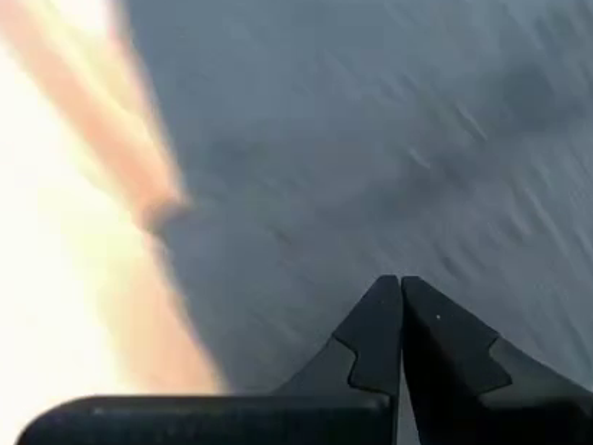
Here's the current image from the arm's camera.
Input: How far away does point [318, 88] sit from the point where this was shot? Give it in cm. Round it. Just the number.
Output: 13
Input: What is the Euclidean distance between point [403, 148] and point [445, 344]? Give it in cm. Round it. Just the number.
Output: 7
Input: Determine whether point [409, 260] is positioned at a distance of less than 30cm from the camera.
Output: yes
